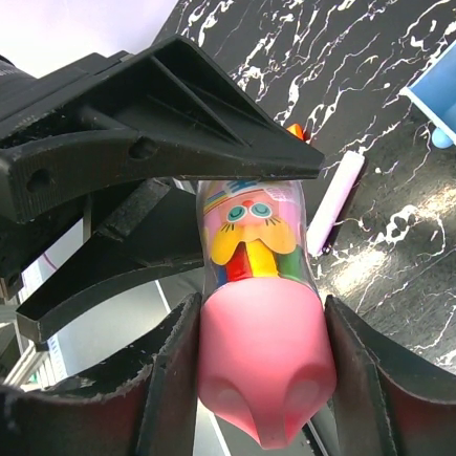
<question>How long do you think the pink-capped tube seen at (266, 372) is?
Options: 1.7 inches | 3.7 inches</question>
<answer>3.7 inches</answer>
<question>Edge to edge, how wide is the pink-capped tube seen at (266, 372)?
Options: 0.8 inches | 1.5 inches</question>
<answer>1.5 inches</answer>
